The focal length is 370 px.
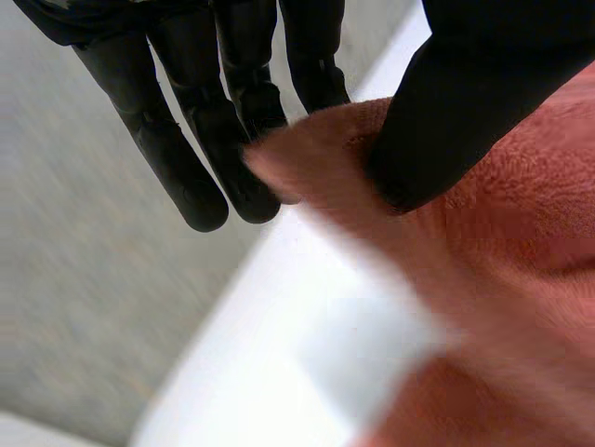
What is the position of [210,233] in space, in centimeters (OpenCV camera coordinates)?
(-13.9, 1.1, 58.0)

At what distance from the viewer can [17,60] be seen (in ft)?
1.432

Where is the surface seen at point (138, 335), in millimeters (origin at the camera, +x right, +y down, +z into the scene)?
(-241, 164, 546)

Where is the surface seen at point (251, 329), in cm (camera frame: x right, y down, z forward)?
(-6.1, 13.3, 47.2)

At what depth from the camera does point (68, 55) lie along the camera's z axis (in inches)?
17.99

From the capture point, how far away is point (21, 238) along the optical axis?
18.55 inches

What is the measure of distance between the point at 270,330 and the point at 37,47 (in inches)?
17.61

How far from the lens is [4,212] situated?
1.507 feet

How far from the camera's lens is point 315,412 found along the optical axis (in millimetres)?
324

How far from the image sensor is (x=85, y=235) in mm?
502

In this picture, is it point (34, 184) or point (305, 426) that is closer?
point (305, 426)

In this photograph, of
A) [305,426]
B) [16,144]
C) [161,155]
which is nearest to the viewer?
[161,155]

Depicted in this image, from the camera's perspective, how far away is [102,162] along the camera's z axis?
1.636 ft

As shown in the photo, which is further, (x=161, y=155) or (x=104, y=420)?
(x=104, y=420)

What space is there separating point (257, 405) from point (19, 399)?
0.354m

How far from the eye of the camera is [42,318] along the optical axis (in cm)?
49.1

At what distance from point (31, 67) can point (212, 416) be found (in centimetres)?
47.3

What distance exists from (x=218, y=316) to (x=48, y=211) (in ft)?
0.898

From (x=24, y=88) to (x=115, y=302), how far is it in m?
0.301

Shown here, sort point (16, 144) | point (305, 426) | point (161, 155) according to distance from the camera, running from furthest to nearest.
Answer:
point (16, 144) > point (305, 426) > point (161, 155)

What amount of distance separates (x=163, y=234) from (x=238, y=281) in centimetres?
13.5

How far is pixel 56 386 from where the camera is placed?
0.504m

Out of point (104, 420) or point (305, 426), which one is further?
point (104, 420)
